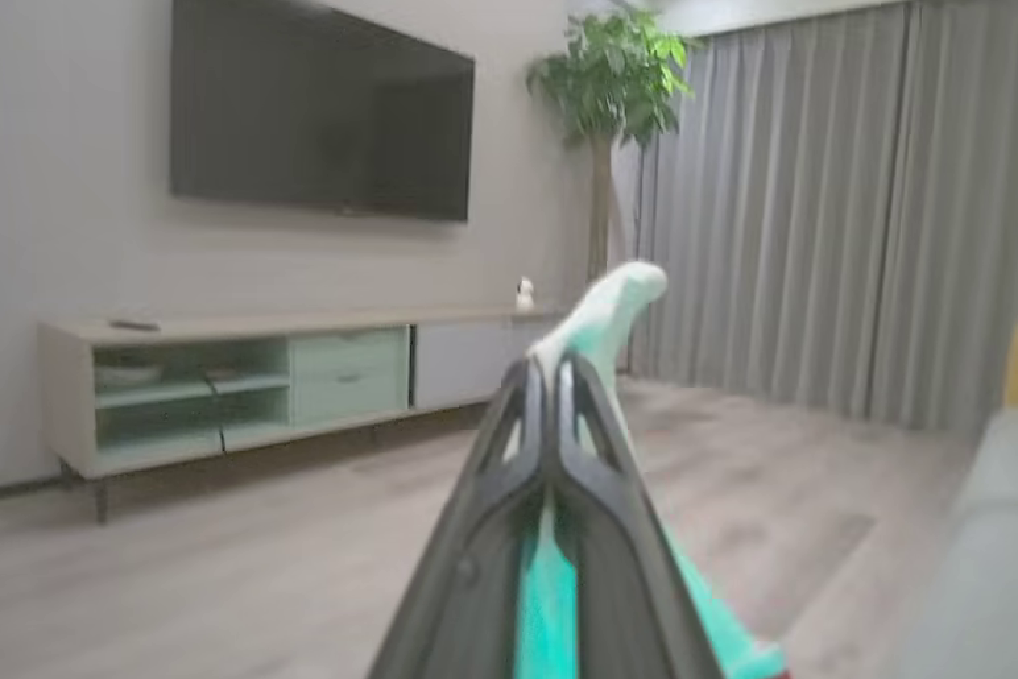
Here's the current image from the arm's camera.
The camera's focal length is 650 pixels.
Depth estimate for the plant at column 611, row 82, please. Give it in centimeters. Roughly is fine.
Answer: 310 cm
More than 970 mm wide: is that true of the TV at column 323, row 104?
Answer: No
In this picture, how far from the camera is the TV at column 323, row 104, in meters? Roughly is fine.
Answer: 2.26 m
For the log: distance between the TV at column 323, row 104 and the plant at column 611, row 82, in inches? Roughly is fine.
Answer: 56 in
